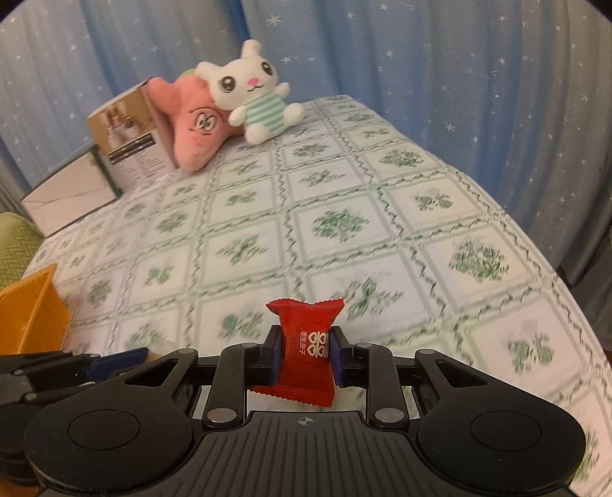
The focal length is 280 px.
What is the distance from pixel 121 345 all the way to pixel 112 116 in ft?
1.359

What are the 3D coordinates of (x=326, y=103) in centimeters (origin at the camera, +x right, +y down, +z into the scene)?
(4.8, -35.2, 55.1)

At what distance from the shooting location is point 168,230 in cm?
33.8

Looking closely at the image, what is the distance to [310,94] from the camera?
1.924ft

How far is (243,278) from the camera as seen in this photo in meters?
0.258

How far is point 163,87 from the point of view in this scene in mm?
393

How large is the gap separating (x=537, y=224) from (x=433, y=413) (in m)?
1.132

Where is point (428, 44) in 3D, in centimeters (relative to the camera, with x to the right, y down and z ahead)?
(29.8, -53.0, 48.9)

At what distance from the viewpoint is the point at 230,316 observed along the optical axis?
0.231 meters

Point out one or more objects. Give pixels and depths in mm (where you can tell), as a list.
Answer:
- orange bin [28, 310]
- red wrapped candy [306, 346]: 134 mm

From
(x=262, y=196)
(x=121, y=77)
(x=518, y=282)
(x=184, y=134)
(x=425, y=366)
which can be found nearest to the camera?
(x=425, y=366)

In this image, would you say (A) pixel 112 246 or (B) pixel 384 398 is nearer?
(B) pixel 384 398

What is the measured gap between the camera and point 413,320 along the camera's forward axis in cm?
19.3

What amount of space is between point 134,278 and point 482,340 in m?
0.351

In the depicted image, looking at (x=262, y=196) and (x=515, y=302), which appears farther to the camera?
(x=262, y=196)

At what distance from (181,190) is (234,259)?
212mm

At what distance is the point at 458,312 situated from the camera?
186 mm

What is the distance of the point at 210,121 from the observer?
0.443 metres
